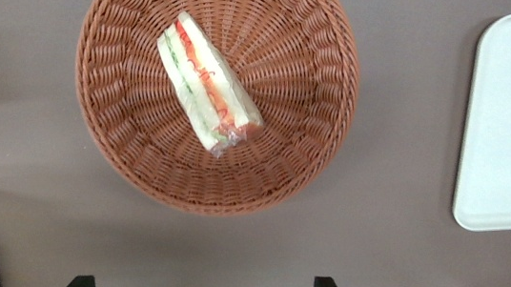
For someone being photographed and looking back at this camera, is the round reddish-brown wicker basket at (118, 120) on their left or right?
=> Right
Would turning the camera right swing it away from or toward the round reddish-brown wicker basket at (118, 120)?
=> Away from
